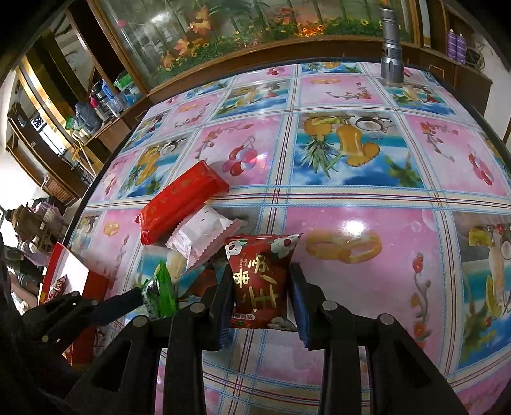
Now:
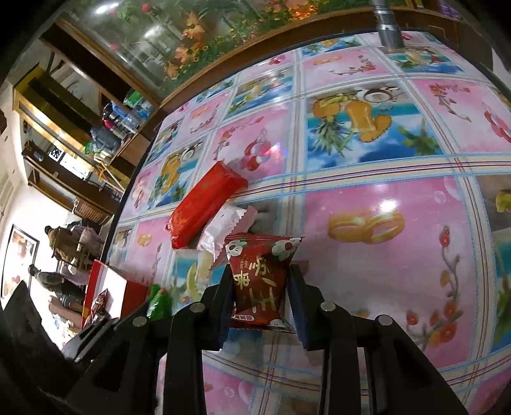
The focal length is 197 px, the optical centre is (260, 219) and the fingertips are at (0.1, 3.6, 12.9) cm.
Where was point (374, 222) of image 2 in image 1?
[352, 242]
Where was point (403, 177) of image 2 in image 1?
[384, 204]
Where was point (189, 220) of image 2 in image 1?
[162, 216]
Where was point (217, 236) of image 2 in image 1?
[193, 239]
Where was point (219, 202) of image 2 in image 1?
[197, 203]
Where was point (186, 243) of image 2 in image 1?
[156, 240]
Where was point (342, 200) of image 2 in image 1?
[323, 218]
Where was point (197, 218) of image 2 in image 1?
[171, 215]
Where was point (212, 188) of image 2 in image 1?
[191, 187]
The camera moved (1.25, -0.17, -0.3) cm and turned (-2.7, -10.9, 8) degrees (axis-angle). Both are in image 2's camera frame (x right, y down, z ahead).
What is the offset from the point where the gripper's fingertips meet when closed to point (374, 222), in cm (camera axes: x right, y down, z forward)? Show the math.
In image 1: (352, 242)
Lens distortion: too large to triangulate
Estimated depth ≈ 11.3 cm
Right of the camera ≈ 7.4 cm
Down from the camera ≈ 0.1 cm
Offset = (right, down, depth) - fingertips = (7.4, 0.1, 11.3) - (0.1, 3.6, 12.9) = (7.3, -3.5, -1.6) cm
Between the fingers? no
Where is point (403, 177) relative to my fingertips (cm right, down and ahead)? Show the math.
In image 1: (384, 204)
Lens distortion: too large to triangulate
Estimated depth ≈ 11.2 cm
Right of the camera ≈ 10.3 cm
Down from the camera ≈ -3.1 cm
Offset = (right, down, depth) - fingertips = (10.3, -3.1, 11.2) - (0.1, 3.6, 12.9) = (10.2, -6.7, -1.7) cm
Between the fingers? no
